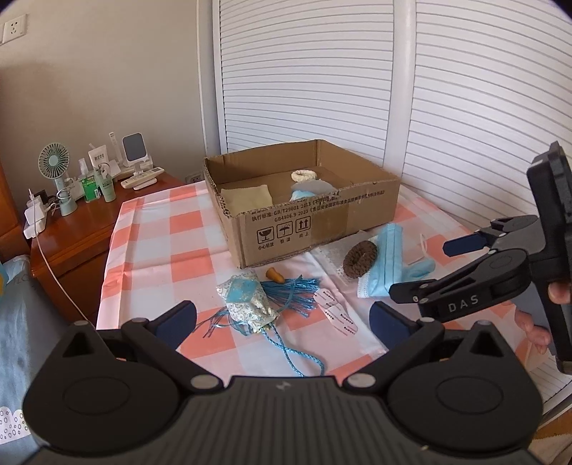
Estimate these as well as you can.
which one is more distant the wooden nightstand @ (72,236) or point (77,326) The more distant is the wooden nightstand @ (72,236).
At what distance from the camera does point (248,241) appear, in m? About 0.304 m from the camera.
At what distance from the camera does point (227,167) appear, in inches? About 19.6 in from the camera.
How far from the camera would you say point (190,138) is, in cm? Its depth is about 101.5 cm.
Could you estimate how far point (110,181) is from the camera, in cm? Maybe 60.6 cm.
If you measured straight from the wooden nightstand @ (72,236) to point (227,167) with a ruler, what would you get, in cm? Approximately 42.4 cm.
